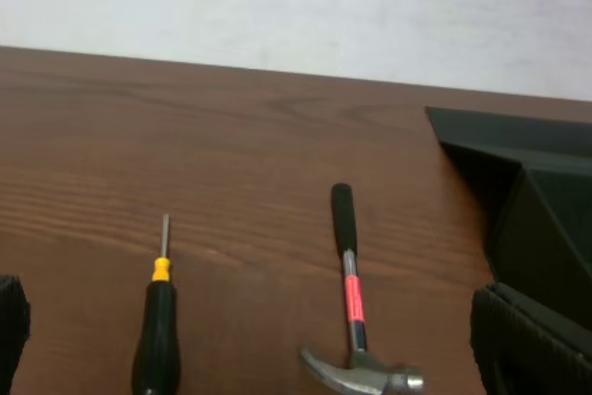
**Question:** Which way should I jog the tool to line it up with the screwdriver near [156, 361], left or right?
A. right
B. left
**Answer:** B.

**Question:** How far should the end effector advance along its axis to be level with the screwdriver near [156, 361]?
A. 0.9 centimetres
B. 4.4 centimetres
C. 2.0 centimetres
D. 9.5 centimetres
**Answer:** D.

**Question:** In the wrist image, what vertical offset does the screwdriver near [156, 361] have from the end effector's pointing axis?
A. up 13.8 centimetres
B. down 13.8 centimetres
**Answer:** B.

